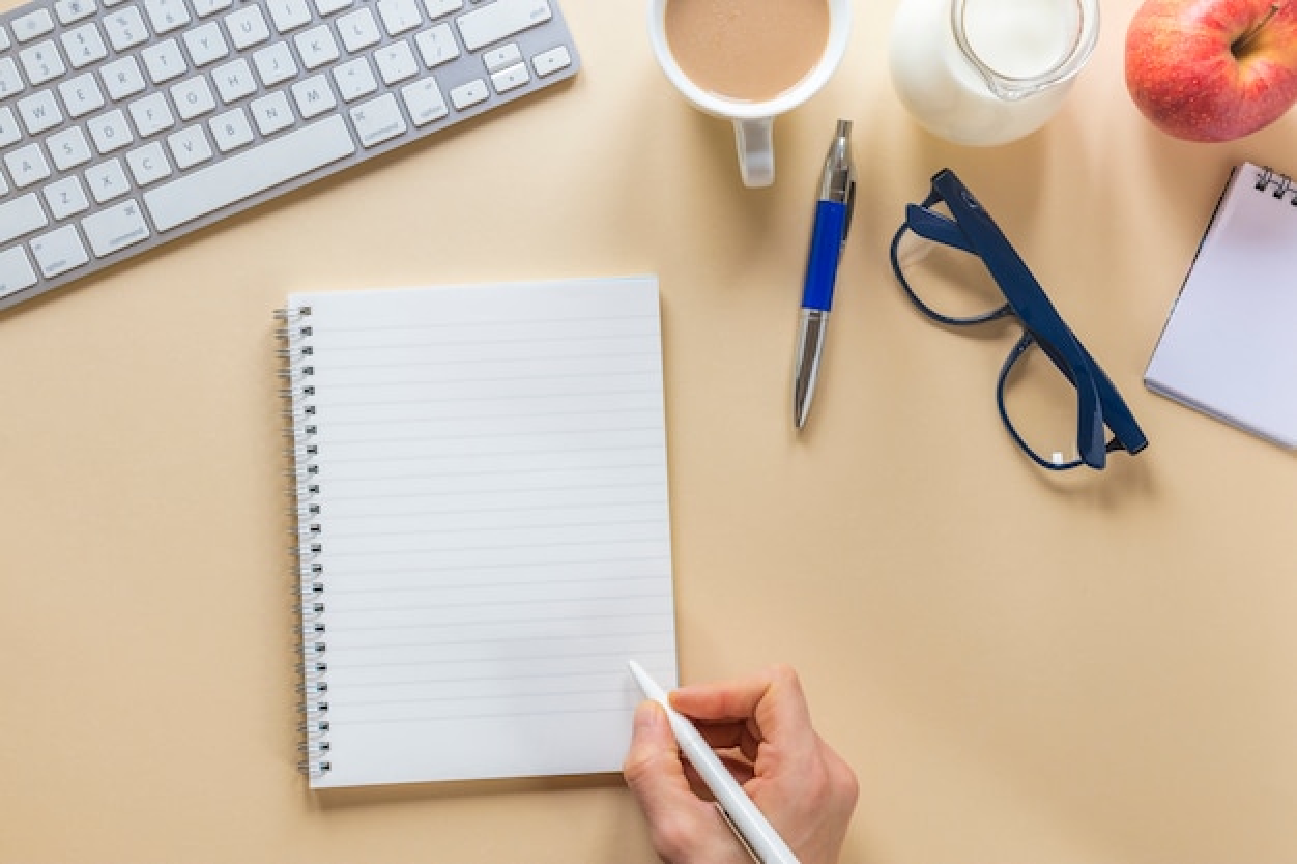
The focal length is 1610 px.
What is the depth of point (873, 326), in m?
0.690
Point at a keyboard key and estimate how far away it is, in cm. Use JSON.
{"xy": [249, 173], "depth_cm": 68.4}
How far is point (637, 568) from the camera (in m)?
0.688
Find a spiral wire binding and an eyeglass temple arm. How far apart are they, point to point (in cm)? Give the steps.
Spiral wire binding: at (305, 535), depth ≈ 69.3 cm
Eyeglass temple arm: at (1028, 307), depth ≈ 67.4 cm
Gap in the image plane ≈ 32.1 cm
Depth gap = 69.3 - 67.4 = 1.9 cm
Distance = √(gap in the image plane² + depth gap²) = √(32.1² + 1.9²) = 32.2 cm
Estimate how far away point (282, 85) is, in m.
0.682
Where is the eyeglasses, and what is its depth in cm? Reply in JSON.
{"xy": [1007, 301], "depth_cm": 67.9}
